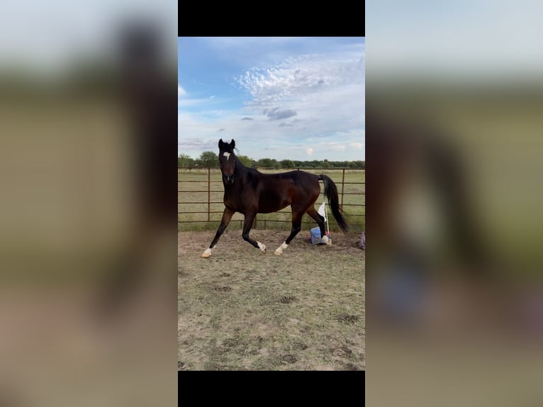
The dark bay horse is how far from the camera?
(A) 5.0 meters (B) 7.3 meters
Answer: A
